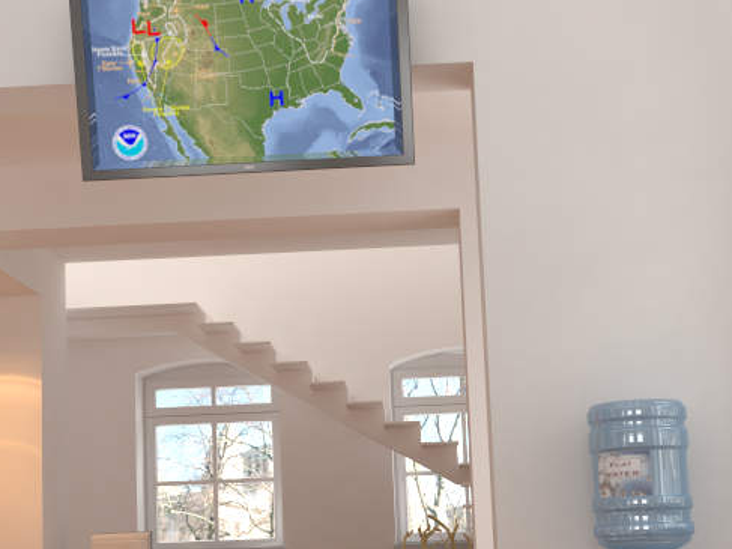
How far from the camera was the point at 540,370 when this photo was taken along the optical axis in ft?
17.8

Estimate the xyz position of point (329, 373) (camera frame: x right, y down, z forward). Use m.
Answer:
(-0.32, 0.89, 11.91)

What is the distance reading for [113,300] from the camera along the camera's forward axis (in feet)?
39.8

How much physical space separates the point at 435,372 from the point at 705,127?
22.4ft

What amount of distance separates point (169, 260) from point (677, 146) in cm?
730

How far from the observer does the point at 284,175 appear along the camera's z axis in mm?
8182

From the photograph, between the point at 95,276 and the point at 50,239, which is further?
the point at 95,276

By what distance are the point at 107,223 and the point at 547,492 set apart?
3.86 metres

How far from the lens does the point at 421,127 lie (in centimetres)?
783

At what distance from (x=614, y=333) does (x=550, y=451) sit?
0.55 metres

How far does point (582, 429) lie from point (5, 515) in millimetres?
5875

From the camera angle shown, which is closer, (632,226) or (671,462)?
(671,462)

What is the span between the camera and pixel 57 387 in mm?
10495

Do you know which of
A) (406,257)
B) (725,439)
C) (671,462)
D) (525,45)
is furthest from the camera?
(406,257)

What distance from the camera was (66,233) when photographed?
834 centimetres

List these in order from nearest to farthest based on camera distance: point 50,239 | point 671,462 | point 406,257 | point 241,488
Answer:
1. point 671,462
2. point 50,239
3. point 406,257
4. point 241,488

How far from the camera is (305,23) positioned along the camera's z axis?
5.54 m

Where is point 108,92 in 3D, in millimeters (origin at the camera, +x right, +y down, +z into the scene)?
(-1065, -749, 5584)

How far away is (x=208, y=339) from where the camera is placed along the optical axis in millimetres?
11337

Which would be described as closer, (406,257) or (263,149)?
(263,149)

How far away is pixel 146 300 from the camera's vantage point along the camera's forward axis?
12116mm

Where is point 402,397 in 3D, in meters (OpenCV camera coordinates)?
(0.33, 1.13, 12.16)

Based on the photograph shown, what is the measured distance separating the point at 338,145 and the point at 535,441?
1.46 m
